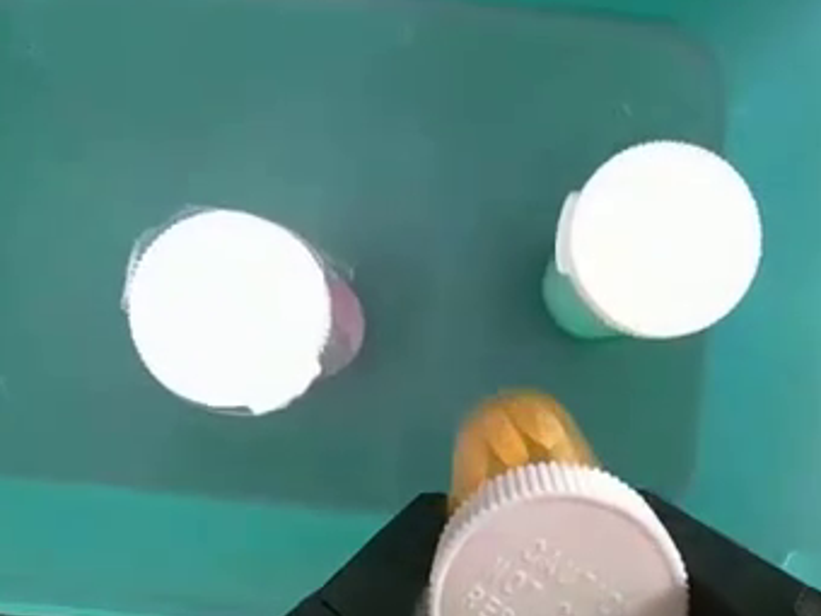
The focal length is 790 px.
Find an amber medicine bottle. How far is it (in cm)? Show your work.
Location: (556, 588)
Opposite edges: (441, 543), (683, 589)
Span in pixels = √((683 − 441)² + (589 − 543)²) = 246 px
True span ≈ 2.3 cm
Depth = focal length × true span / span in pixels = 790 × 2.3 / 246 = 7.4 cm
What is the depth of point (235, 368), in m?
0.098
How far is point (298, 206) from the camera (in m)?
0.160
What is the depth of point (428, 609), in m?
0.074
